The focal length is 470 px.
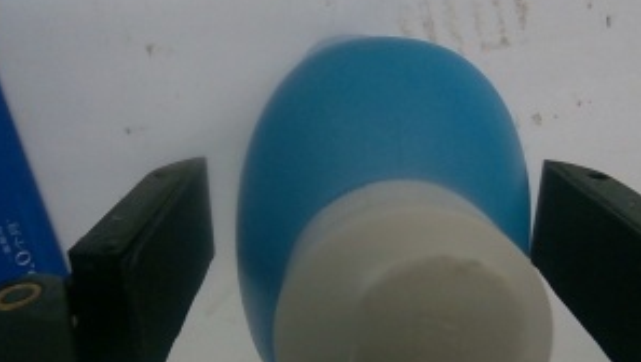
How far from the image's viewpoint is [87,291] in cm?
7.1

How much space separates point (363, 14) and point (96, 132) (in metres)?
0.152

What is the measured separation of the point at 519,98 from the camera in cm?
25.2

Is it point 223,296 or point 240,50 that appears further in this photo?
point 223,296

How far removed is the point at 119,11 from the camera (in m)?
0.230

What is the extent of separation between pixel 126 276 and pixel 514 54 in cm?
23.6

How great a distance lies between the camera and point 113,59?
23.5cm

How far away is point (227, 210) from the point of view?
0.256 m

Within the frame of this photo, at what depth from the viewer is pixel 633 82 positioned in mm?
252

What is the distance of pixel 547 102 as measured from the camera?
0.253m

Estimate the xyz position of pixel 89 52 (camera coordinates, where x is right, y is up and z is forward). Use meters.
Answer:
(-0.117, 0.065, 0.234)

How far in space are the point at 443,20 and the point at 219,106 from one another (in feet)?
0.409

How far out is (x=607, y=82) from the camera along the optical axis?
0.251 metres

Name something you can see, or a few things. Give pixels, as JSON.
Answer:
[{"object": "white cap", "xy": [419, 326]}, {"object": "blue bottle", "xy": [387, 132]}]

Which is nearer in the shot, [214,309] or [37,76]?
[37,76]

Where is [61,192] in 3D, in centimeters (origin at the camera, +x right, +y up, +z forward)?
(-13.7, -0.6, 24.9)

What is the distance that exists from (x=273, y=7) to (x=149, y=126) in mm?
89
